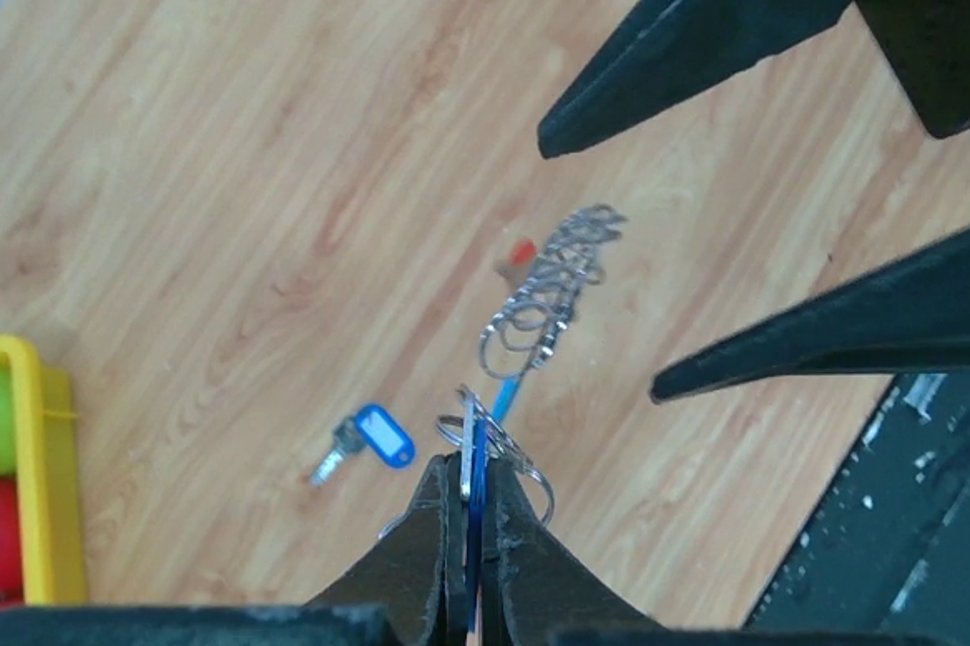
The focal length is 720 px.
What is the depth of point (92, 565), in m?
0.488
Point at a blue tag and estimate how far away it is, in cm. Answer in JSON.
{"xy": [391, 444], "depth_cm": 46.8}
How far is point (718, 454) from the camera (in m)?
0.448
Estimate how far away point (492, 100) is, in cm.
49.7
